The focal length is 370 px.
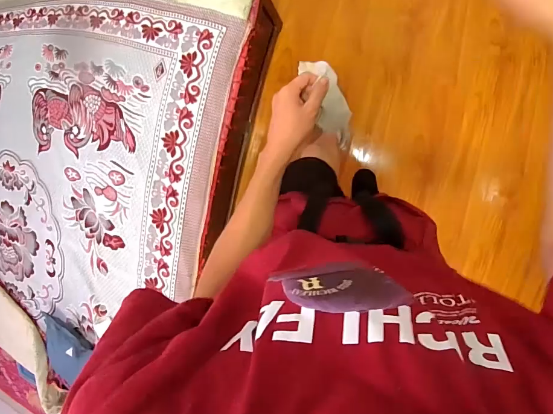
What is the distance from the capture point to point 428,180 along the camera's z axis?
4.355 ft

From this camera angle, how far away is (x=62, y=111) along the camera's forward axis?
1051 mm

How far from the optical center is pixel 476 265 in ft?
4.45

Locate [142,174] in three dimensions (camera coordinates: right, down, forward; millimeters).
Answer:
(-403, -96, 1056)

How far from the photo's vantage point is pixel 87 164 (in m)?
1.07

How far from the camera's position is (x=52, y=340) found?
3.611ft

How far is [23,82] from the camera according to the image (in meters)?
1.03

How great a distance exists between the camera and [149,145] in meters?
1.03

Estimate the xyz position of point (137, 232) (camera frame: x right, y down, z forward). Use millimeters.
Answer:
(-433, 79, 1090)

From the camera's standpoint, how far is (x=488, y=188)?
1283 millimetres

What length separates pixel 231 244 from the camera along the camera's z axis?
463 millimetres

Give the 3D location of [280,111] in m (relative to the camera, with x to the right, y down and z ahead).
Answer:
(0.005, -0.135, 0.511)
